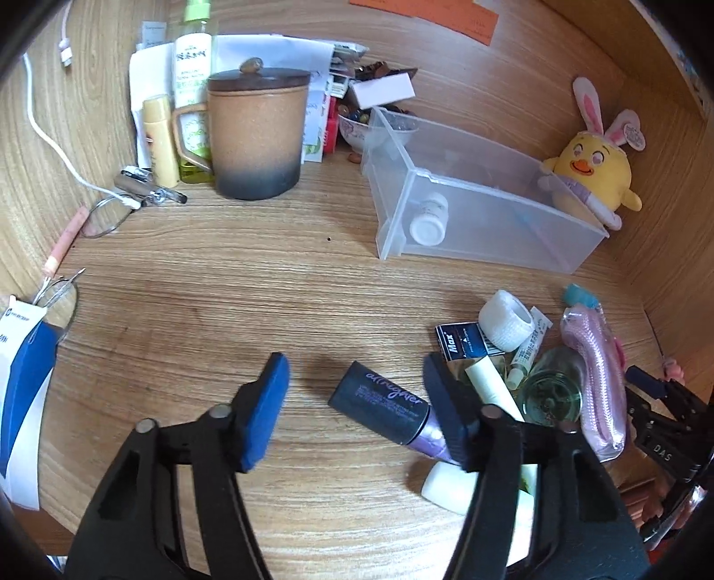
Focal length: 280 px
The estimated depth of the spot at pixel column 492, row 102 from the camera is 32.3 centimeters.
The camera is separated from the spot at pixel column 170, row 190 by 21.1 centimeters.
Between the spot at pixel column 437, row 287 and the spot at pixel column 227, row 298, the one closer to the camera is the spot at pixel column 227, row 298.
